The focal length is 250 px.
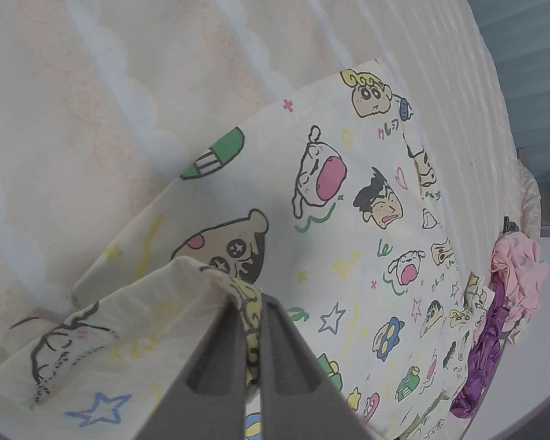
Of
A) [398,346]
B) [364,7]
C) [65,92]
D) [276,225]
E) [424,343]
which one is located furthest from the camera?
[424,343]

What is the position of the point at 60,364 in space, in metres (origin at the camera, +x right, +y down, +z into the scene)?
(-0.090, 0.069, 0.079)

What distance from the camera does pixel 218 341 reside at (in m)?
0.070

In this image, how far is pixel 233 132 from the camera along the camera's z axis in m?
0.115

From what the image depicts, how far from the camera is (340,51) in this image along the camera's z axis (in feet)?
0.520

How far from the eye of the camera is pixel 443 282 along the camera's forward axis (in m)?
0.268

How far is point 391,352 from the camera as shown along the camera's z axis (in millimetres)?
221

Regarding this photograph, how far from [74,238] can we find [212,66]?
4.12 inches

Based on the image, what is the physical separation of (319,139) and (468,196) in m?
0.338

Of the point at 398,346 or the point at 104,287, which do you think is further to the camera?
the point at 398,346

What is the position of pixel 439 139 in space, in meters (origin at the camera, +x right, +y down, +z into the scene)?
(0.206, -0.090, 0.264)

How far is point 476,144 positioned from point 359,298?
1.354 feet

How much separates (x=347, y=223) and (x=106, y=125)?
15.0 cm

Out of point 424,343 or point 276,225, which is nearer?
point 276,225

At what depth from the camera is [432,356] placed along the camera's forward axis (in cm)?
28.8

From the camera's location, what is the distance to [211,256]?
0.373 ft

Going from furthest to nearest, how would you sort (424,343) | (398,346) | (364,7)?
(424,343) → (398,346) → (364,7)

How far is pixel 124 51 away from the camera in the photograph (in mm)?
83

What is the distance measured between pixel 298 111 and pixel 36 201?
140mm

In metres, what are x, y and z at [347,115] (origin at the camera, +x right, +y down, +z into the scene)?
(0.052, -0.071, 0.159)

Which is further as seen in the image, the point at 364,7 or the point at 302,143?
the point at 364,7

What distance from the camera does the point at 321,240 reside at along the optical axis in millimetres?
154

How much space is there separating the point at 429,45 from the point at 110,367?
0.462 m
